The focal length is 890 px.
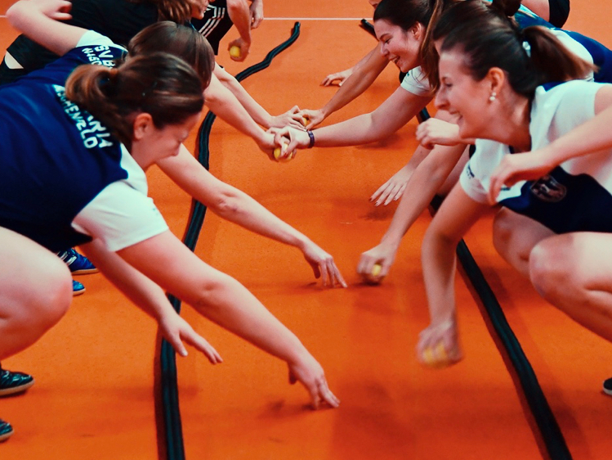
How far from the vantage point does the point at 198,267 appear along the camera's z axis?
69.3 inches

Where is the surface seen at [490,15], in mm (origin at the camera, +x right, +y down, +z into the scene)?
(383, -443, 1836)

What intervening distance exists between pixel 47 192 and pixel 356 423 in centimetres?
86

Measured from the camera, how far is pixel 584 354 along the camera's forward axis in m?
2.31

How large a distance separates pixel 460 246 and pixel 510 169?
1268 mm

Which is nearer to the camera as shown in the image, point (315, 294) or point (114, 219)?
point (114, 219)

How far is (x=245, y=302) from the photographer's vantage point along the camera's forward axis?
1799mm

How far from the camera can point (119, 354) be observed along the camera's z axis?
231cm

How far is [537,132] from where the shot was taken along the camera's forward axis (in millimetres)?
1804

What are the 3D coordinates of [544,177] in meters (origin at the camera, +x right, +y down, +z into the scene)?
(0.51, -0.11, 1.90)

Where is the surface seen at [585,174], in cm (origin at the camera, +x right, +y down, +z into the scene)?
(59, -12, 186)

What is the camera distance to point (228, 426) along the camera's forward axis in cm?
201

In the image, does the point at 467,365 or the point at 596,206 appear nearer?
the point at 596,206

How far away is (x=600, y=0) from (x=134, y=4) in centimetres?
523

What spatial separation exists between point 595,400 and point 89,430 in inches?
46.6

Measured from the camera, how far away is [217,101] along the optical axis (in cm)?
304

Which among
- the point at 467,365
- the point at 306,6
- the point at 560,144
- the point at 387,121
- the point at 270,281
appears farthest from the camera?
the point at 306,6

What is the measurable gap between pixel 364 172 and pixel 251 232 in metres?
0.71

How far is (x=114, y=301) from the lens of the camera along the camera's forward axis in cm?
259

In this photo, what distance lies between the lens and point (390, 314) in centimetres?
253

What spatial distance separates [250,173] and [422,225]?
79cm

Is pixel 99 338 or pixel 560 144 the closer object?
pixel 560 144

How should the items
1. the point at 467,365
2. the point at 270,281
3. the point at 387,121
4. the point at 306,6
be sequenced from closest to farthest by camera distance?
the point at 467,365 < the point at 270,281 < the point at 387,121 < the point at 306,6
